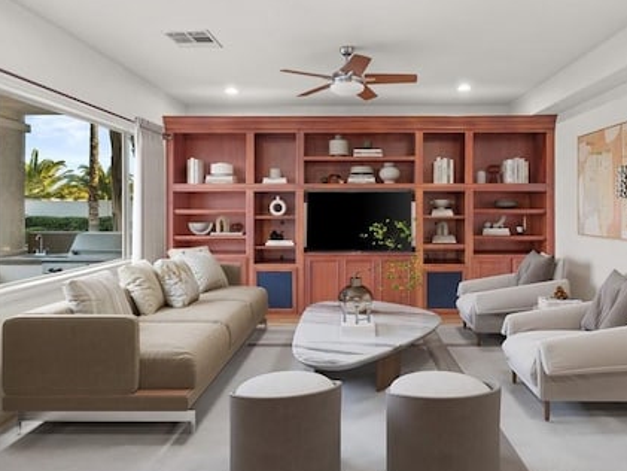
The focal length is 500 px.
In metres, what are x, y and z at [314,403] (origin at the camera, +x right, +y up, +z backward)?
(0.01, -0.74, -2.27)

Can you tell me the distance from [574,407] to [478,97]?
3958mm

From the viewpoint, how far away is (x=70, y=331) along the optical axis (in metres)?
2.99

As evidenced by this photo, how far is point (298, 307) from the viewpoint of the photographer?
6.18 meters

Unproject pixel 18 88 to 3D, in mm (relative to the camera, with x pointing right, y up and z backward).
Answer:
(-1952, 982, -3472)

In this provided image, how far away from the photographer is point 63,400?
9.86ft

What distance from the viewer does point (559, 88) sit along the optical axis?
4.81 m

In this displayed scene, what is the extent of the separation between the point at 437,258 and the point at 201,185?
307 centimetres

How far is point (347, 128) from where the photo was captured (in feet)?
19.8

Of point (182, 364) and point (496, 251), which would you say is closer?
point (182, 364)

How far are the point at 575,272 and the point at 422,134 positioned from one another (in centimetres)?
234

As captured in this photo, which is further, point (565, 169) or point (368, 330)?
point (565, 169)

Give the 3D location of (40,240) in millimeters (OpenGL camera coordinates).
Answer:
(-2126, -34, -4132)

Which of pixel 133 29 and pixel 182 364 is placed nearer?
pixel 182 364

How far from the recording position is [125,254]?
5440 millimetres

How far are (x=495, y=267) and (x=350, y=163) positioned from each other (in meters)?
2.25

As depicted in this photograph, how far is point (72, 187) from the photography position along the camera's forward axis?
14.8 ft

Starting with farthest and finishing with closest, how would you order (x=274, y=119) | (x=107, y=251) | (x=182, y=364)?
1. (x=274, y=119)
2. (x=107, y=251)
3. (x=182, y=364)

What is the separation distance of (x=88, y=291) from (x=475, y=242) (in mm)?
4638

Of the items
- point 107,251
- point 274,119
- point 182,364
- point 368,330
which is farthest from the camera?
point 274,119

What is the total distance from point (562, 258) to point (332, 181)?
2803 millimetres

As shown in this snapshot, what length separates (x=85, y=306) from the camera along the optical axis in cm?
326

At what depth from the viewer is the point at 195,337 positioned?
333 centimetres
